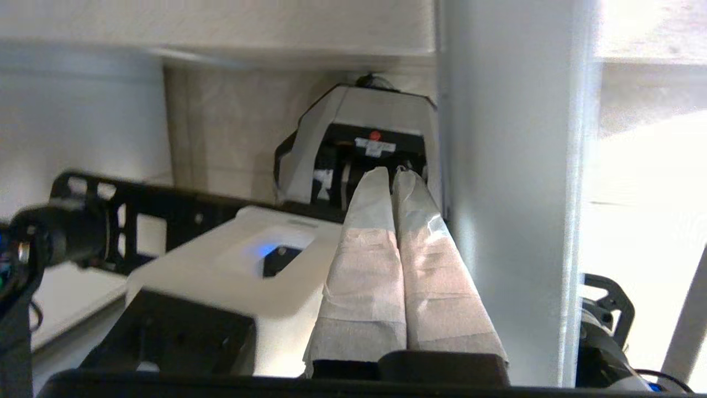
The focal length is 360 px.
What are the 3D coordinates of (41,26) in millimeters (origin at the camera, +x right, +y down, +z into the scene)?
(-370, -205, 419)

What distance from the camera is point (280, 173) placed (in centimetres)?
100.7

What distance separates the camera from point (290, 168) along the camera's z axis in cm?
99.0

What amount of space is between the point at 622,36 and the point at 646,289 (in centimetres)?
112.3

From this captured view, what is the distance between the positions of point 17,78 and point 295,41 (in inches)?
29.66

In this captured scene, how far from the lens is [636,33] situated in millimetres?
305

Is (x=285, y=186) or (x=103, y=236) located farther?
(x=285, y=186)

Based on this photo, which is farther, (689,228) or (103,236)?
(689,228)

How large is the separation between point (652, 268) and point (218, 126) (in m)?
1.470

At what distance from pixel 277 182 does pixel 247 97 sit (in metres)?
0.358

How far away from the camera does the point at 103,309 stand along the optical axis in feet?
3.538

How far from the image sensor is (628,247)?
3.522ft

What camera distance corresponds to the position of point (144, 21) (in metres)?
0.386

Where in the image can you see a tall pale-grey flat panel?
(507, 194)

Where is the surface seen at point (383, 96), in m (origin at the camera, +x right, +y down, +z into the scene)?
(0.075, -0.271, 0.935)

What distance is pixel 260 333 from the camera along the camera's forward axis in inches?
9.24

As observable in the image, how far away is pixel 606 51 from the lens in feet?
1.017

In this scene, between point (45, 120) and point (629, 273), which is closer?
point (45, 120)
